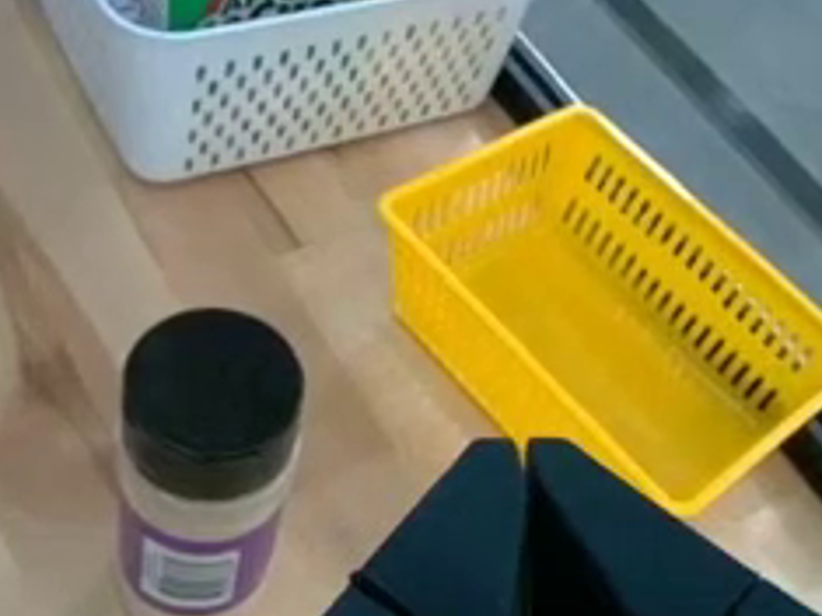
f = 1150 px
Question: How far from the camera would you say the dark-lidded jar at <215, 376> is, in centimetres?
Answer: approximately 28.1 cm

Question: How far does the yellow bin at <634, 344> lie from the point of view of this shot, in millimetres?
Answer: approximately 455 mm

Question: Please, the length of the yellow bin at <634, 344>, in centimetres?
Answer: approximately 16.1 cm

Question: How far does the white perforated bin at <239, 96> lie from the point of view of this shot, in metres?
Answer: approximately 0.425 m

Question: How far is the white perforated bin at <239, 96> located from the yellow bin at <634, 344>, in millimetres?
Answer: approximately 180 mm

